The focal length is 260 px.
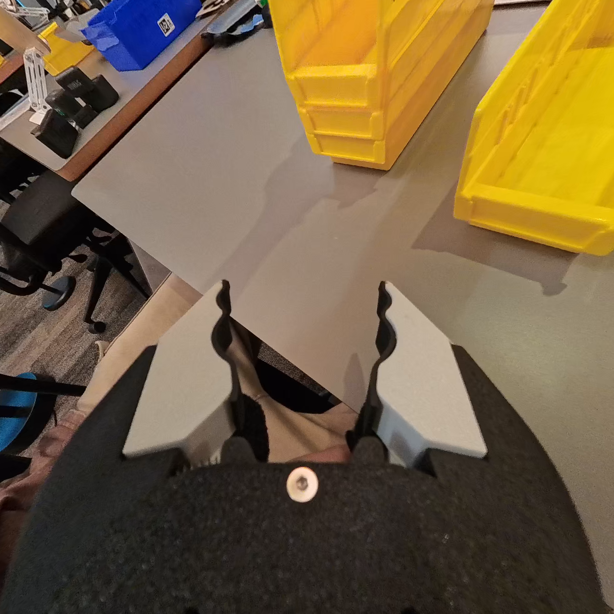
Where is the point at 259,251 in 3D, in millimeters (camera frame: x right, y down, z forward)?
(-57, -68, 314)

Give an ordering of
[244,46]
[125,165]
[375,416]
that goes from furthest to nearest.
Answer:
[244,46]
[125,165]
[375,416]

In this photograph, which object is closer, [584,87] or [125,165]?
[584,87]

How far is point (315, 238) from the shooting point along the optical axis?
29.2cm

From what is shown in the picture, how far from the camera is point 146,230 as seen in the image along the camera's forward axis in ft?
1.374

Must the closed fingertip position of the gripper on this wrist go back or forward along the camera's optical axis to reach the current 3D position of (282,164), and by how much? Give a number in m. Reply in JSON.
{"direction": "forward", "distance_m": 0.217}

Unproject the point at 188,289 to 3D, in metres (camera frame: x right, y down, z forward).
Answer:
(-0.193, -0.028, 0.417)

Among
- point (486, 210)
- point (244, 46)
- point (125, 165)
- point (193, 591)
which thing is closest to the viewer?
point (193, 591)

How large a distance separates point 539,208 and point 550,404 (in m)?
0.128

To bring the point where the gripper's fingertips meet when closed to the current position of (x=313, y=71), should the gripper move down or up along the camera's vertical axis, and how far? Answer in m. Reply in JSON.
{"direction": "up", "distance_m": 0.195}

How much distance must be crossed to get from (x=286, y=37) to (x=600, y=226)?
11.06 inches

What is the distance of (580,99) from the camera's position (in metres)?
0.249

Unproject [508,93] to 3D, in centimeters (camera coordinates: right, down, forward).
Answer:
(13.5, -14.3, 17.2)

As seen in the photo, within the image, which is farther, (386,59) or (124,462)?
(386,59)

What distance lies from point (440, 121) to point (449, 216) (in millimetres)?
143

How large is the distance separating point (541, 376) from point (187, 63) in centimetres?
98.2

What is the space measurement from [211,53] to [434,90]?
67.5 cm

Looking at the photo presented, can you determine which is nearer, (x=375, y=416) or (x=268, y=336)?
(x=375, y=416)

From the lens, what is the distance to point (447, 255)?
0.760 ft

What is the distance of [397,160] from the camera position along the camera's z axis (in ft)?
0.982

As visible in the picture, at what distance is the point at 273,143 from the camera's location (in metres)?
0.400

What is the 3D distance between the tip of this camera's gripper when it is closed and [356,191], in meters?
0.199

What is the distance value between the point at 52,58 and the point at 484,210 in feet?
5.535

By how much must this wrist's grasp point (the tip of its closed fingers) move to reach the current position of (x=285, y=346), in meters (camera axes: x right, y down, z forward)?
(-0.020, 0.053, 0.096)

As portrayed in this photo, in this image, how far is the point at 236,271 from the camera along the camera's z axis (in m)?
0.313

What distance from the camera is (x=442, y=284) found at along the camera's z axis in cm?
22.2

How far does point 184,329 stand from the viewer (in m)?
0.095
